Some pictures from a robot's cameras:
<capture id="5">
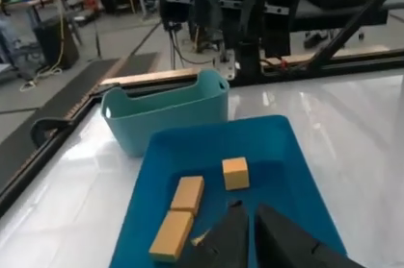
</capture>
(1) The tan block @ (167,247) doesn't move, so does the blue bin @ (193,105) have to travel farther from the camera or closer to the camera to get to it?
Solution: Closer
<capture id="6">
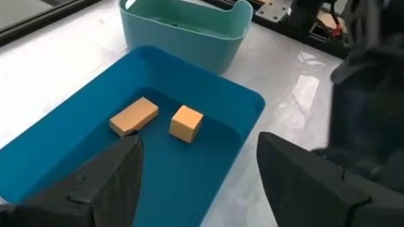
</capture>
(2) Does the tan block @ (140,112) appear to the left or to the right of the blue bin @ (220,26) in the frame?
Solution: Left
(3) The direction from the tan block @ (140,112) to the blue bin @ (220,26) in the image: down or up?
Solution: Up
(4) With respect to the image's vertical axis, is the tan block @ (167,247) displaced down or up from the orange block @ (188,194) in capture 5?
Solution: Down
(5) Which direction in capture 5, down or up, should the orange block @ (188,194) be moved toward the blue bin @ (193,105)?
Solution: Up
